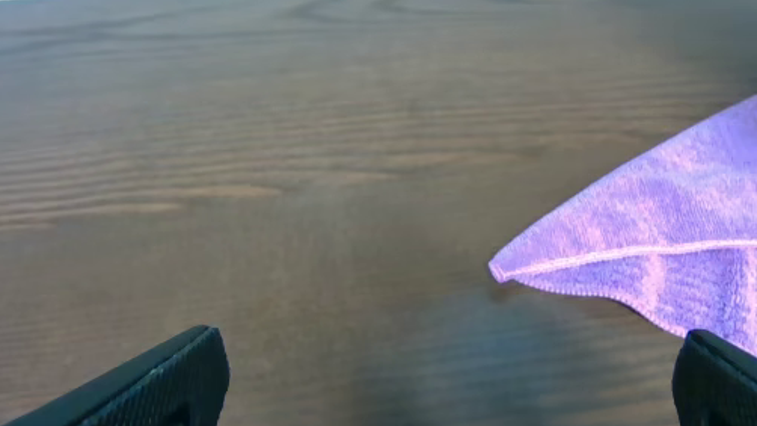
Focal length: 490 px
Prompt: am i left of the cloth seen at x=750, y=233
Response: yes

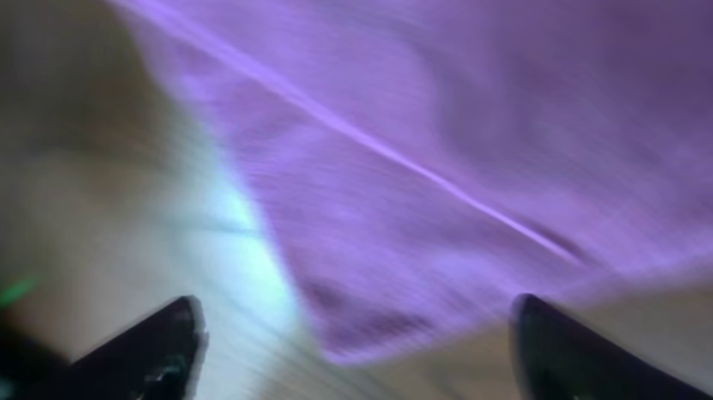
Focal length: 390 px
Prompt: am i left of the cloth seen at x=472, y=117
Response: yes

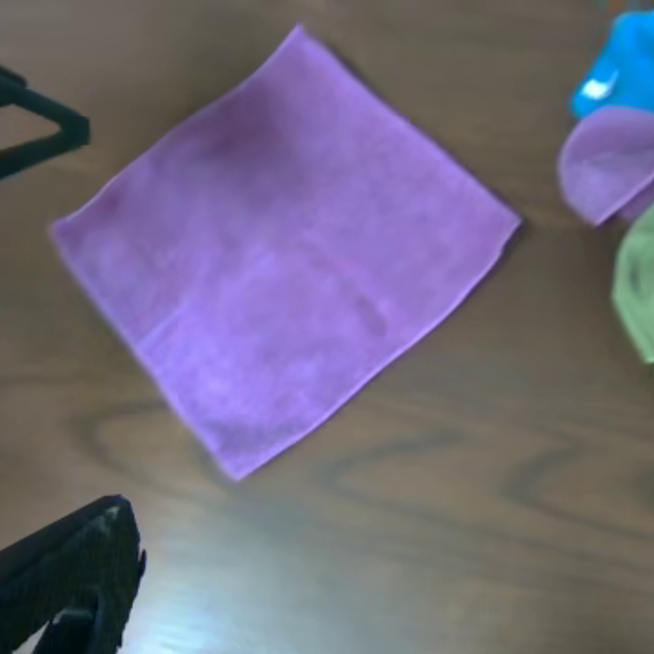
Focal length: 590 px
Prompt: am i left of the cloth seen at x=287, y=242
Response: no

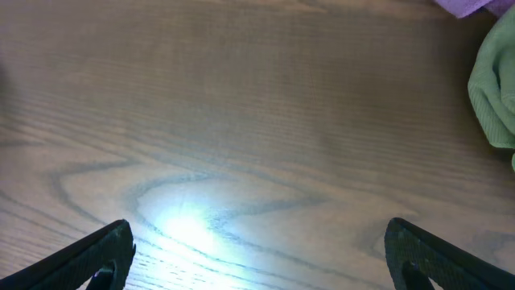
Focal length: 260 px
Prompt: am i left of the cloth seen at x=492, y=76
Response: yes

